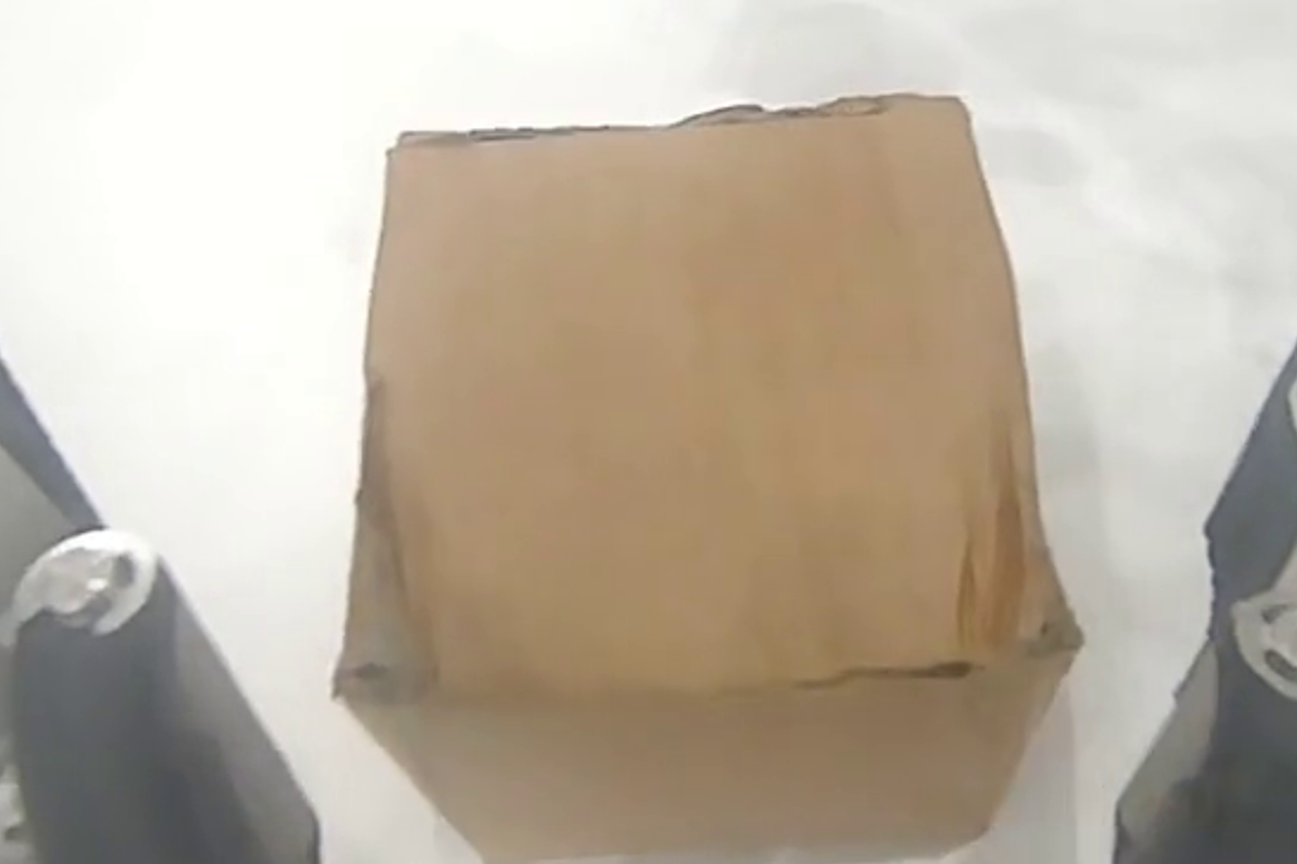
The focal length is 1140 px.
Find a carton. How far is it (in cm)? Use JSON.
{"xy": [691, 436], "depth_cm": 12.9}
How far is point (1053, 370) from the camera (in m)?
0.23
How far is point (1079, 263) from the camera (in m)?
0.24
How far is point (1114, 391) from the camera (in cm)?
22.6
